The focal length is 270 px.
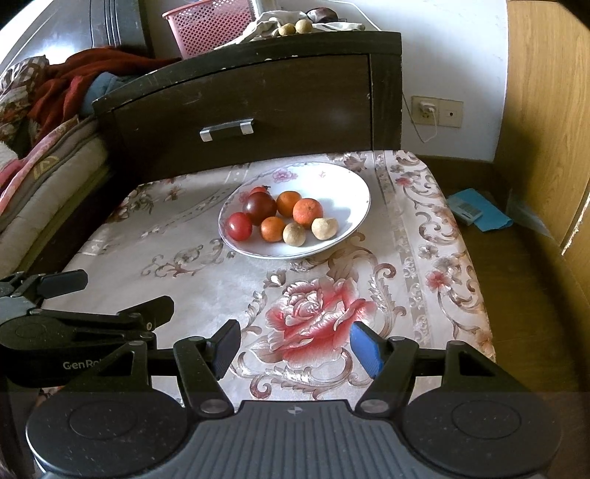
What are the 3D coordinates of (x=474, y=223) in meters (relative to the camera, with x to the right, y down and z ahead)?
(0.531, -0.108, 0.687)

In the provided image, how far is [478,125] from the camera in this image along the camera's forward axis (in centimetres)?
65.8

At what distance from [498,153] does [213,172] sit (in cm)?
87.7

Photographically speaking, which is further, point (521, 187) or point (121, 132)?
point (521, 187)

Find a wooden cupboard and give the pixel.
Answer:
[545,92]

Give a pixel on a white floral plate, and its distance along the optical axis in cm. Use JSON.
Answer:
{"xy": [346, 192], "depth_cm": 33.8}

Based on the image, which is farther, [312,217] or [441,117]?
[441,117]

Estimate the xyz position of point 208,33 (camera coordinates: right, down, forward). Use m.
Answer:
(-0.200, -0.512, 0.435)

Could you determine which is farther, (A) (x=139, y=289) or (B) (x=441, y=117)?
(B) (x=441, y=117)

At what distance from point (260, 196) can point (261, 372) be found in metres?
0.197

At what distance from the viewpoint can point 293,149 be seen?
42.1 centimetres

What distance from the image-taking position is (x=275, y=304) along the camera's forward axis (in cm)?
26.7

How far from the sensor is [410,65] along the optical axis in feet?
1.890

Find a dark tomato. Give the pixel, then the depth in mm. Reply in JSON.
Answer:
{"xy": [260, 207], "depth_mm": 314}

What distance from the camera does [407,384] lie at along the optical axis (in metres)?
0.066

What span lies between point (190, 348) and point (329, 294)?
0.190 metres

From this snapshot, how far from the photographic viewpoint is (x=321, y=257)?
0.979 feet

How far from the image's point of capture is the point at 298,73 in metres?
0.328

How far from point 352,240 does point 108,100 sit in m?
0.500

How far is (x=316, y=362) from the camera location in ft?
0.719
